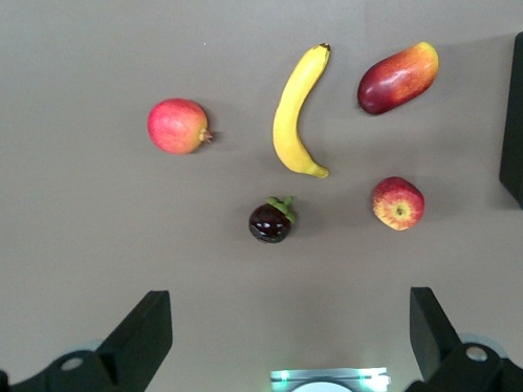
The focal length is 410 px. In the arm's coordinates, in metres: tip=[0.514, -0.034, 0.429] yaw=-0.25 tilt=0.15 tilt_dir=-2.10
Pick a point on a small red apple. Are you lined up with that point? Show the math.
Small red apple: at (397, 208)
Where the gripper would land: (324, 117)
Offset right in the image ≈ 0.099 m
Offset up in the image ≈ -0.115 m
Image right, in the arm's axes = (cos(yaw), sin(yaw)) = (cos(-0.25), sin(-0.25)) = (0.969, -0.247)
Image up, in the arm's axes = (-sin(yaw), cos(yaw)) = (0.247, 0.969)
Move = offset right · image right + offset up · image up = 0.099 · (0.969, -0.247) + (-0.115) · (0.247, 0.969) = (0.068, -0.136) m
Goal = tip + move = (0.514, -0.034) + (0.068, -0.136) = (0.582, -0.170) m
Length of the move = √(0.068² + (-0.136)²) = 0.152 m
Lined up (within 0.02 m)? 0.152 ≥ 0.02, so no
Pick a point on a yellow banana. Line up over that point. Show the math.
Yellow banana: at (288, 146)
Where the gripper would land: (324, 117)
Offset right in the image ≈ -0.049 m
Offset up in the image ≈ -0.034 m
Image right, in the arm's axes = (cos(yaw), sin(yaw)) = (cos(-0.25), sin(-0.25)) = (0.969, -0.247)
Image up, in the arm's axes = (-sin(yaw), cos(yaw)) = (0.247, 0.969)
Move = offset right · image right + offset up · image up = -0.049 · (0.969, -0.247) + (-0.034) · (0.247, 0.969) = (-0.056, -0.021) m
Goal = tip + move = (0.514, -0.034) + (-0.056, -0.021) = (0.458, -0.055) m
Length of the move = √((-0.056)² + (-0.021)²) = 0.060 m
Lined up already (within 0.02 m)? 0.060 ≥ 0.02, so no
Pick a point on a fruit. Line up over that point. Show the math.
Fruit: at (395, 80)
Where the gripper would land: (324, 117)
Offset right in the image ≈ 0.093 m
Offset up in the image ≈ 0.056 m
Image right, in the arm's axes = (cos(yaw), sin(yaw)) = (cos(-0.25), sin(-0.25)) = (0.969, -0.247)
Image up, in the arm's axes = (-sin(yaw), cos(yaw)) = (0.247, 0.969)
Move = offset right · image right + offset up · image up = 0.093 · (0.969, -0.247) + 0.056 · (0.247, 0.969) = (0.104, 0.031) m
Goal = tip + move = (0.514, -0.034) + (0.104, 0.031) = (0.618, -0.003) m
Length of the move = √(0.104² + 0.031²) = 0.109 m
Lined up already (within 0.02 m)? 0.109 ≥ 0.02, so no
